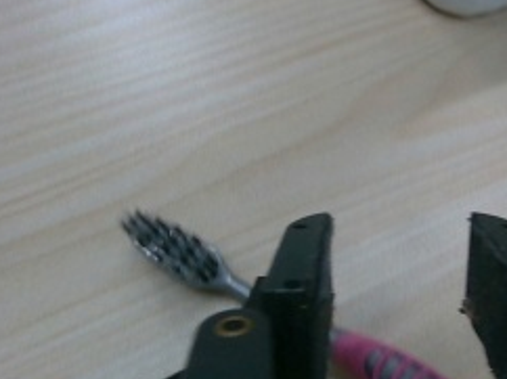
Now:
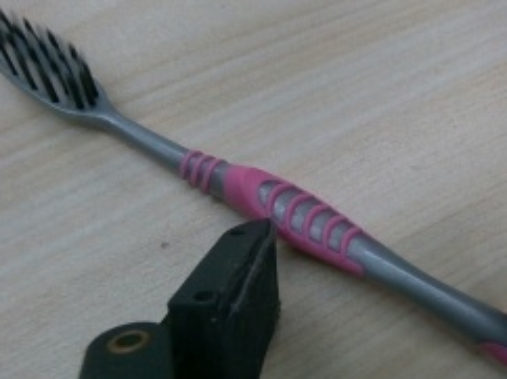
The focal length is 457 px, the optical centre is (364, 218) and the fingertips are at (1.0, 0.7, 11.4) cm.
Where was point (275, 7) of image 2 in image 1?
[378, 166]
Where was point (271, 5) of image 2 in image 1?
[374, 164]
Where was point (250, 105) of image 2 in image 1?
[358, 252]
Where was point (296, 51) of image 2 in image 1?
[397, 203]
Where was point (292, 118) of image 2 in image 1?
[395, 263]
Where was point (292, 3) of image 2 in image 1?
[392, 162]
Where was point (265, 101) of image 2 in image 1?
[371, 248]
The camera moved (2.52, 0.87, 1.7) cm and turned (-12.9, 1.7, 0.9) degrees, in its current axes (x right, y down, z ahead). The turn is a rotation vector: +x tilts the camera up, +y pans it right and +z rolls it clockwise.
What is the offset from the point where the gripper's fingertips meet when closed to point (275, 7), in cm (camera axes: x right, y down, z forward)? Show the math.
In image 1: (378, 166)
Lens distortion: small
Corrected for the turn = (378, 166) rotated by (12.9, -1.7, -0.9) degrees = (363, 57)
Shift in x = 363 - 275 = 88 px
Pixels from centre = 363 - 364 = -1 px
Depth = (focal length * move right - pixels from centre * move ahead) / shift = (457 * 2.52 - (-1) * 1.7) / 88 = (1151.64 - (-1.7)) / 88 = 1153.34 / 88 = 13.1 cm
Right of the camera = (x - centre x) * depth / focal length = (275 - 364) * 13.1 / 457 = -2.6 cm
Down from the camera = (y - centre y) * depth / focal length = (7 - 218) * 13.1 / 457 = -6.0 cm
From the fingertips = (right, down, depth) - fingertips = (-2.6, -6.0, 13.1) - (1.0, 0.7, 11.4) = (-3.6, -6.7, 1.7) cm
Between the fingers? no
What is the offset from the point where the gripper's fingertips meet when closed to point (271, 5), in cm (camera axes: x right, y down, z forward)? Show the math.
In image 1: (374, 164)
Lens distortion: small
Corrected for the turn = (374, 164) rotated by (12.9, -1.7, -0.9) degrees = (359, 55)
Shift in x = 359 - 271 = 88 px
Pixels from centre = 359 - 364 = -5 px
Depth = (focal length * move right - pixels from centre * move ahead) / shift = (457 * 2.52 - (-5) * 1.7) / 88 = (1151.64 - (-8.5)) / 88 = 1160.14 / 88 = 13.2 cm
Right of the camera = (x - centre x) * depth / focal length = (271 - 364) * 13.2 / 457 = -2.7 cm
Down from the camera = (y - centre y) * depth / focal length = (5 - 218) * 13.2 / 457 = -6.2 cm
From the fingertips = (right, down, depth) - fingertips = (-2.7, -6.2, 13.2) - (1.0, 0.7, 11.4) = (-3.7, -6.9, 1.8) cm
Between the fingers? no
